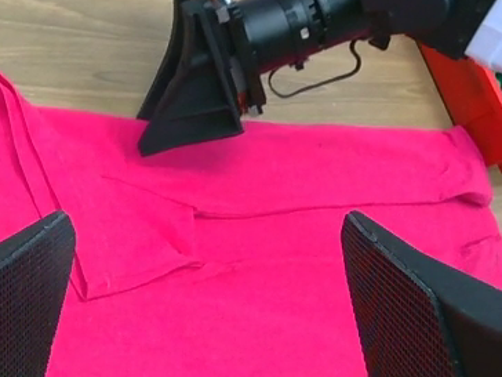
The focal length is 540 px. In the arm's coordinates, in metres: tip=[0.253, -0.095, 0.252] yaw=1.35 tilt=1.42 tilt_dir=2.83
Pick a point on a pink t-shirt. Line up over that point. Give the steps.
Pink t-shirt: at (206, 316)
Going straight down, the gripper lands at: (20, 351)
Gap right in the image ≈ 0.127 m
Gap up in the image ≈ 0.036 m
Image right, in the arm's axes = (cos(yaw), sin(yaw)) = (cos(1.35), sin(1.35)) = (0.219, 0.976)
Image up, in the arm's axes = (-sin(yaw), cos(yaw)) = (-0.976, 0.219)
Move = gap right · image right + gap up · image up = 0.127 · (0.219, 0.976) + 0.036 · (-0.976, 0.219) = (-0.007, 0.132) m
Target = tip + move = (0.253, -0.095) + (-0.007, 0.132) = (0.246, 0.037) m
Distance to move = √((-0.007)² + 0.132²) = 0.132 m
Already lined up (within 0.02 m)? 0.132 ≥ 0.02, so no
